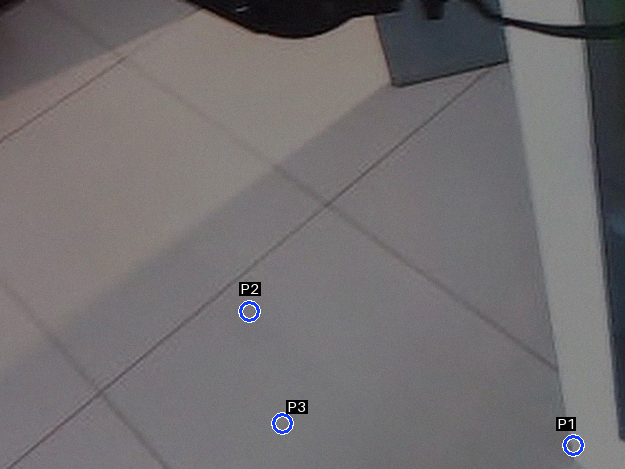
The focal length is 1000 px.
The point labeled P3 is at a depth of 1.3 m.
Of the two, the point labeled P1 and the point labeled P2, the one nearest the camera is the point labeled P1.
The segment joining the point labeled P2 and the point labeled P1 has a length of 0.5 m.
